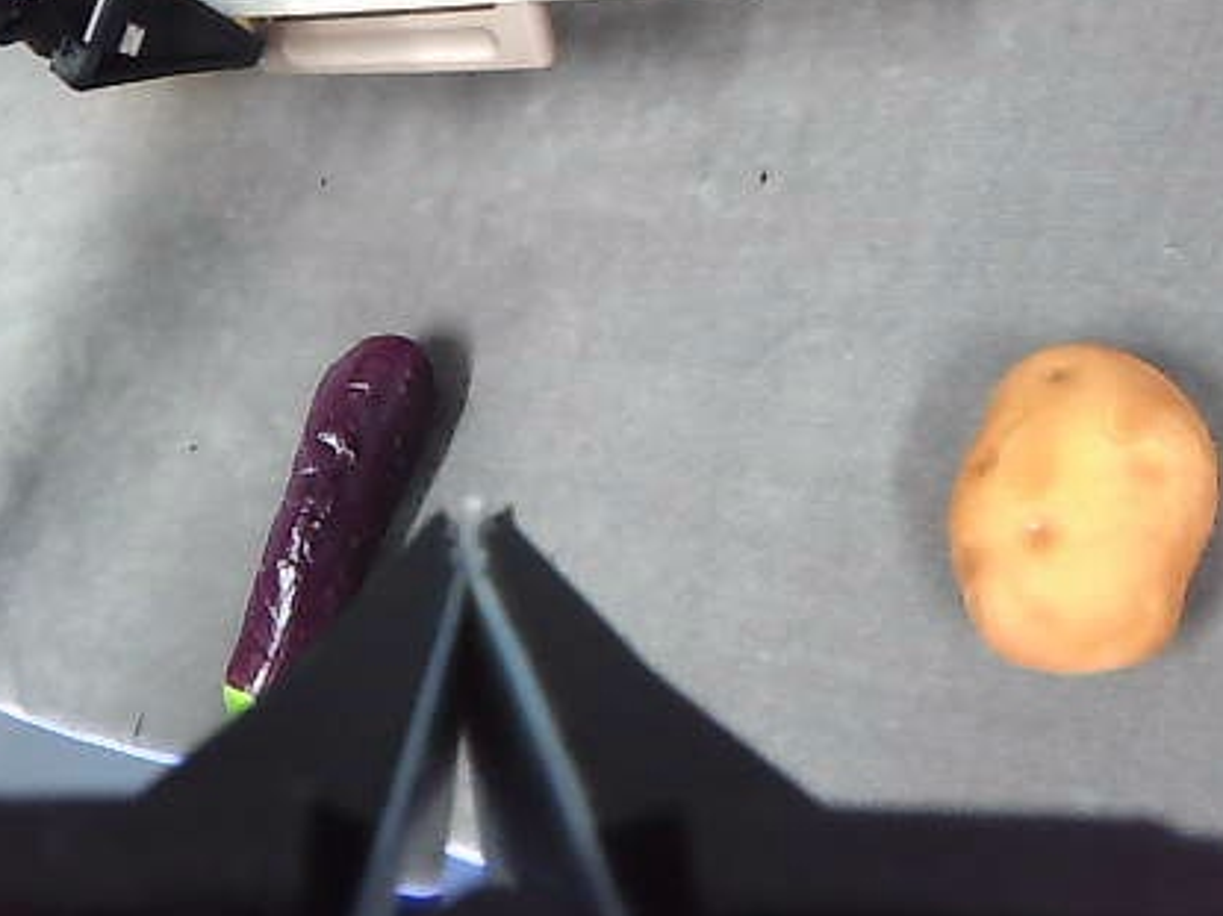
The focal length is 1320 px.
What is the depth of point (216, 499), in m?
0.571
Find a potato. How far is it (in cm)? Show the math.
Location: (1085, 505)
Edges: (1025, 667), (1139, 358)
Size in the image = √((1139 − 1025)² + (667 − 358)²) = 329 px
Real size ≈ 9.1 cm
Depth = focal length × real size / size in the image = 1320 × 9.1 / 329 = 36.5 cm
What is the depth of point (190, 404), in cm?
60.2
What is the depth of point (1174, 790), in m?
0.360
